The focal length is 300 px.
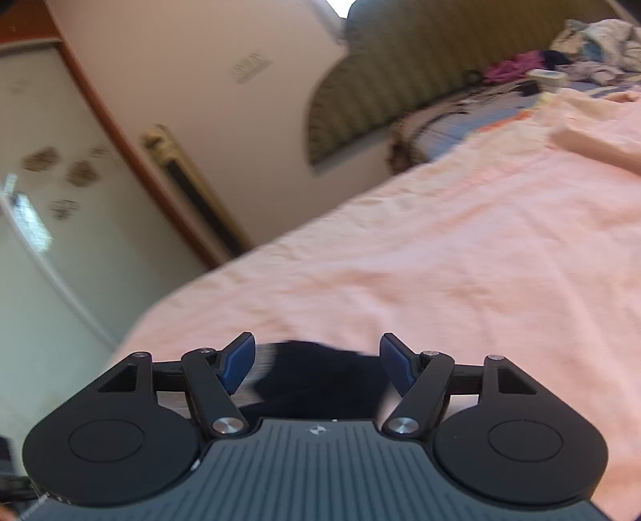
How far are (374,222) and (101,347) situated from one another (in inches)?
38.75

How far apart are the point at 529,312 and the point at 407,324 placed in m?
0.089

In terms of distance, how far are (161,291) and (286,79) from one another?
1053mm

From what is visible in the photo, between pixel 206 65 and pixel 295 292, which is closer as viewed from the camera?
pixel 295 292

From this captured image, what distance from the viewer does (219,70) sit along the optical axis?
1.024m

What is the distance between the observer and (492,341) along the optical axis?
152mm

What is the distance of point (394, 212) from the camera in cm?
36.4

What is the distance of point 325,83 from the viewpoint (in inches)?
39.19

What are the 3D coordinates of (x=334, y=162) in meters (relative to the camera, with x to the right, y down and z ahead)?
(0.072, -0.446, 1.189)

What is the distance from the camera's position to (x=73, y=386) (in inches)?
25.53

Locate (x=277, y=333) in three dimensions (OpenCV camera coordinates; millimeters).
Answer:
(-41, 65, 301)

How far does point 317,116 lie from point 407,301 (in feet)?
3.475

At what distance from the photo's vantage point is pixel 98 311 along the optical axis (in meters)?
0.861

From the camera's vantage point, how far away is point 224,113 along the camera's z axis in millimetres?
1123

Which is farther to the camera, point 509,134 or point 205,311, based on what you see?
point 205,311

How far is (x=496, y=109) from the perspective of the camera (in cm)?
56.7

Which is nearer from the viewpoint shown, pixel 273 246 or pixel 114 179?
pixel 273 246
